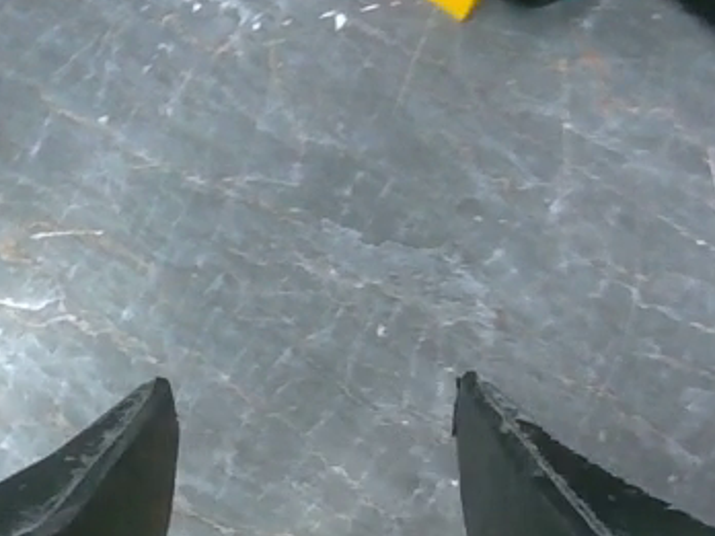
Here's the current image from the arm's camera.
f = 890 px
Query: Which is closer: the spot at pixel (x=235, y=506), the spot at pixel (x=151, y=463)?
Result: The spot at pixel (x=151, y=463).
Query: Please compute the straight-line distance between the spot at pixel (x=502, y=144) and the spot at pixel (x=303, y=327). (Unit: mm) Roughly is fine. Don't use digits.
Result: One hundred thirty-seven millimetres.
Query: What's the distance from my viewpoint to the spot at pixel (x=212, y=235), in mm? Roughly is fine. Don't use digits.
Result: Four hundred twenty-six millimetres.
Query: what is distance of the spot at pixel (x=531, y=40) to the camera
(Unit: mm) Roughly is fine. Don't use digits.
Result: Four hundred sixty-five millimetres.
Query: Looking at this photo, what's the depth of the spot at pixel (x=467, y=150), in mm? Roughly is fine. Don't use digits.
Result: Four hundred fifty millimetres.
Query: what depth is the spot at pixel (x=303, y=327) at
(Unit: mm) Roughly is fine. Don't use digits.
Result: Four hundred twenty-three millimetres.
